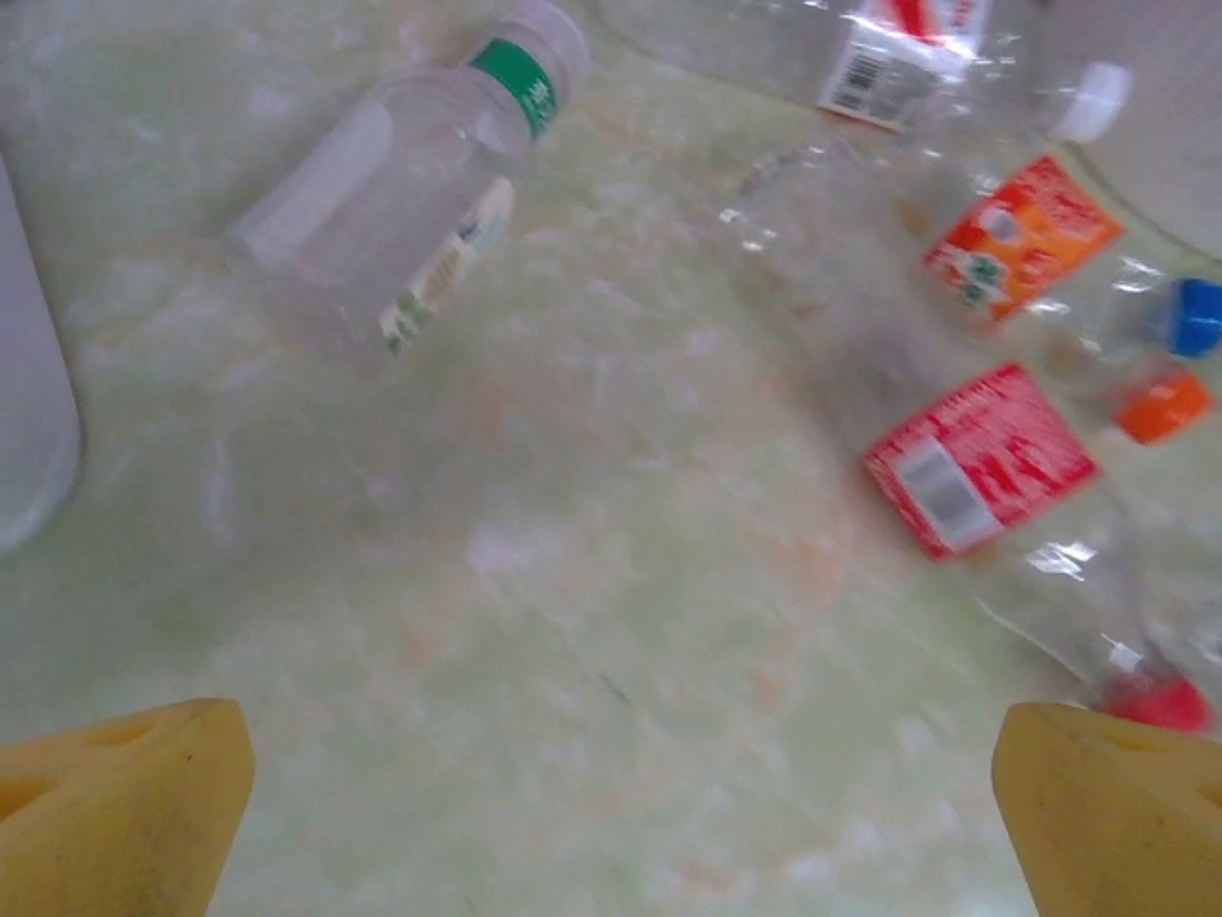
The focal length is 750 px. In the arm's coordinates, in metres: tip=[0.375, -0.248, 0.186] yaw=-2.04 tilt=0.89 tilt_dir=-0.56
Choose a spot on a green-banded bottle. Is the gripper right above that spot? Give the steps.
Green-banded bottle: pixel (411, 191)
Going straight down, the gripper lands at: (564, 726)
Offset right in the image: about -0.064 m
Offset up in the image: about 0.179 m
Image right, in the arm's axes = (cos(yaw), sin(yaw)) = (cos(-2.04), sin(-2.04)) = (-0.452, -0.892)
Image up, in the arm's axes = (-sin(yaw), cos(yaw)) = (0.892, -0.452)
Move = offset right * image right + offset up * image up = -0.064 * (-0.452, -0.892) + 0.179 * (0.892, -0.452) = (0.189, -0.024) m
Target = tip + move = (0.375, -0.248) + (0.189, -0.024) = (0.564, -0.272) m
Length of the move = sqrt(0.189^2 + (-0.024)^2) = 0.191 m
Lined up (within 0.02 m)? 0.191 >= 0.02, so no
